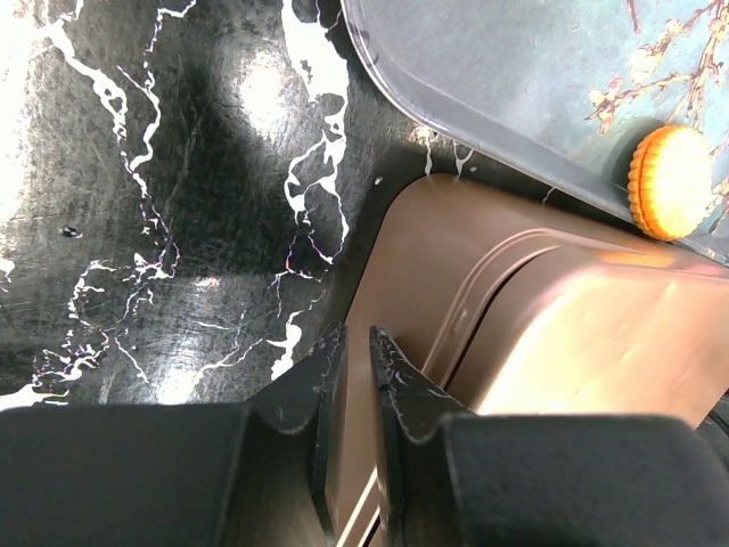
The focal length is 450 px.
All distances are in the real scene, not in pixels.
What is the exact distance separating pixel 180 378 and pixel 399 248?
0.307ft

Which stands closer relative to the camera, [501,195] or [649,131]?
[501,195]

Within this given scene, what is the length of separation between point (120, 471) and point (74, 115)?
0.113 meters

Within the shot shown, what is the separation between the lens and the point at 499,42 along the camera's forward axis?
14.1 cm

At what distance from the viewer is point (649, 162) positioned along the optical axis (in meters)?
0.176

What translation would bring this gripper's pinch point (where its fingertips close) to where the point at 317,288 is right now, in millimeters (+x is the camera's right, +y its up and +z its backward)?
(-17, 15, -18)

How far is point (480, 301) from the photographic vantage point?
0.114m

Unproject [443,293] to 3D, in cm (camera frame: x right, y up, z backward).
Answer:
(2.2, -0.4, -12.6)

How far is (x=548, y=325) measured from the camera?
105 mm

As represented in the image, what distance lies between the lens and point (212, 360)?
0.541ft

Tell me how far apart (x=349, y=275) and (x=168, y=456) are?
0.458 feet

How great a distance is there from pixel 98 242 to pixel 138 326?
3.2 cm

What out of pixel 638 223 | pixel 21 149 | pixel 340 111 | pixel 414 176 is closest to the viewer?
pixel 21 149

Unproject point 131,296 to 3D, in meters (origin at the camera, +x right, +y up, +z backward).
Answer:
(-0.075, -0.006, -0.141)

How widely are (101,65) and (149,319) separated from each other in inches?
3.04

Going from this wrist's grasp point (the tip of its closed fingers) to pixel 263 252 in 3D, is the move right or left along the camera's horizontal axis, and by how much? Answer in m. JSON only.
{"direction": "left", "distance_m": 0.033}

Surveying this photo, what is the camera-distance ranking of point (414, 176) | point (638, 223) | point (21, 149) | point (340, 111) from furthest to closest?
point (638, 223) > point (414, 176) > point (340, 111) > point (21, 149)

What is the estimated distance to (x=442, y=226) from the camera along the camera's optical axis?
0.136 meters

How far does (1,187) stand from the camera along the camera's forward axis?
0.371 ft

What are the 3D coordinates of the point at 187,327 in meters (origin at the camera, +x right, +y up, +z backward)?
(-0.062, -0.017, -0.154)

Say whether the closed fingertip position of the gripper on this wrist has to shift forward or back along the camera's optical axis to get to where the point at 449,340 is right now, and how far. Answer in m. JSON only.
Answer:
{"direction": "back", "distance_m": 0.028}

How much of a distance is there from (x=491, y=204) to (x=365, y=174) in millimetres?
43

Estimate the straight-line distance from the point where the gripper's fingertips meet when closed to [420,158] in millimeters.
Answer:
65

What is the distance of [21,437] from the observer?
0.105 ft

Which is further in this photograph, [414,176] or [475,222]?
[414,176]

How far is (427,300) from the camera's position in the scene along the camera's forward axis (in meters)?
0.132
